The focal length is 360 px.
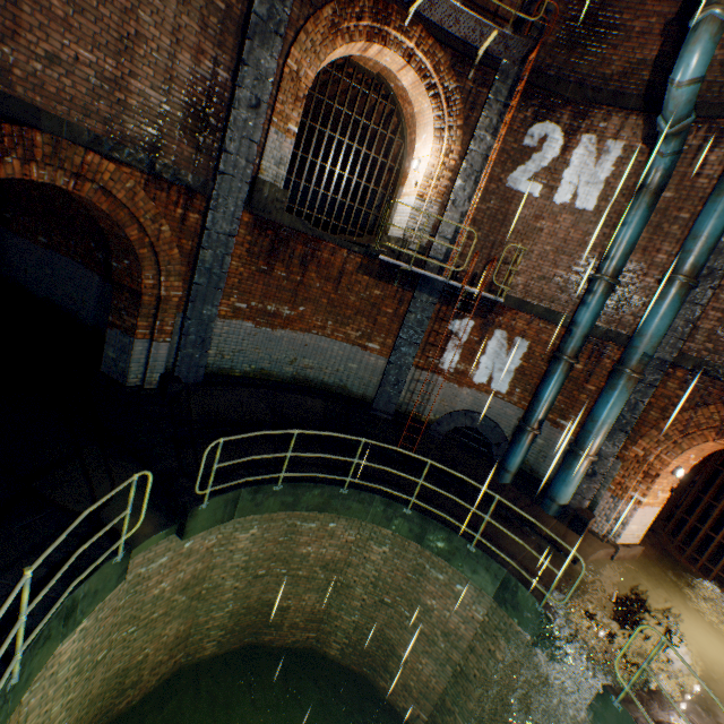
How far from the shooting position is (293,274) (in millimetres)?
9125

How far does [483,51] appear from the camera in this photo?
331 inches

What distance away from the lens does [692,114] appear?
22.2 feet

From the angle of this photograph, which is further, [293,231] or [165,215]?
[293,231]

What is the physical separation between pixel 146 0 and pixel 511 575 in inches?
448

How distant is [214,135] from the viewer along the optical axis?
699cm

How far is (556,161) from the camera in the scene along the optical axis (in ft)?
29.3

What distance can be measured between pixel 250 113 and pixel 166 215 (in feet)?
8.46

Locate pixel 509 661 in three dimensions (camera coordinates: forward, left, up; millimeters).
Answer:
(6973, -2844, -5763)

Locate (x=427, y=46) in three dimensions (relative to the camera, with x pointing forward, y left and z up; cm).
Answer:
(820, -147, 714)

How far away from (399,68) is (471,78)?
1726mm

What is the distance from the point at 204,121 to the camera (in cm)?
679

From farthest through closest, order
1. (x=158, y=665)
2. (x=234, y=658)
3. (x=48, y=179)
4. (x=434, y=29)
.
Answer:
(x=234, y=658)
(x=434, y=29)
(x=158, y=665)
(x=48, y=179)

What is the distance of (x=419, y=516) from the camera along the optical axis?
7719mm

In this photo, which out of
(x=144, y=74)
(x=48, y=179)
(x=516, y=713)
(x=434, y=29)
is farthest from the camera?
(x=434, y=29)

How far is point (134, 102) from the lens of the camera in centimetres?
588

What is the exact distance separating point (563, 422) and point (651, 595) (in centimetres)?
405

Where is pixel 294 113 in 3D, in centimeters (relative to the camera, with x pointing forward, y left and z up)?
(779, 145, 534)

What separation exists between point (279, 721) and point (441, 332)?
38.6 feet

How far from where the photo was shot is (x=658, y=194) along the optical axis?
7867mm

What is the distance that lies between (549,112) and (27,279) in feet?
46.7

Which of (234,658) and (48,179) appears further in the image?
(234,658)

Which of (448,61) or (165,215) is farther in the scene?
(448,61)
